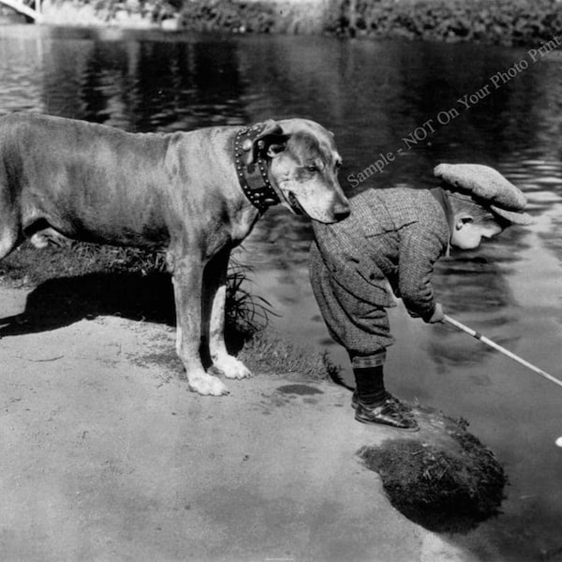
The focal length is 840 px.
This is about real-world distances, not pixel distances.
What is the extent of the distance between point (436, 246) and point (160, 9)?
42264mm

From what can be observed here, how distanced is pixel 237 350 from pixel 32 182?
6.86 ft

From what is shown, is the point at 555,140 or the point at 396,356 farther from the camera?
the point at 555,140

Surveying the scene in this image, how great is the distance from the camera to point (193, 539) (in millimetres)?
4148

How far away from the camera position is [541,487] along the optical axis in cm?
564

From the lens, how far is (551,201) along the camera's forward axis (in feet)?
43.1

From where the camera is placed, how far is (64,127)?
573 cm

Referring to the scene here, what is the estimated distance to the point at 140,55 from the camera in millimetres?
32750

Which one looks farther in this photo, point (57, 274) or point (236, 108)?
point (236, 108)

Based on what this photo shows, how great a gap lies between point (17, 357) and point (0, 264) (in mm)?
2134

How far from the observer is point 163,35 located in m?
40.8

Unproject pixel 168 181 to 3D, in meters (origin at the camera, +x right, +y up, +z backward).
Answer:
(-0.74, 0.65, -5.50)

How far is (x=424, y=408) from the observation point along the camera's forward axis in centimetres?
631

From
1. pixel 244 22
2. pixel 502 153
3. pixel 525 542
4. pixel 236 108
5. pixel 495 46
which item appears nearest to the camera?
pixel 525 542

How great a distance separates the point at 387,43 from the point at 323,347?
95.3 feet

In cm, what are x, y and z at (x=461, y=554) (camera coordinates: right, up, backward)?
(94, -143, -437)

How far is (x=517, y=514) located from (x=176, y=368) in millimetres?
2515

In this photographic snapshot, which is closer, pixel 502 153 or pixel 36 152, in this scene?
pixel 36 152

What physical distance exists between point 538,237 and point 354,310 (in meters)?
6.82

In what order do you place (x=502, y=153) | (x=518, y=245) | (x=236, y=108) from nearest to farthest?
1. (x=518, y=245)
2. (x=502, y=153)
3. (x=236, y=108)

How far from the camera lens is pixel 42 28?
45250 millimetres

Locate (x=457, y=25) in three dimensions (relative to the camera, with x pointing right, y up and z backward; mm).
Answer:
(7321, 10583, -34812)

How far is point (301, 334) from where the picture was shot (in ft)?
27.4
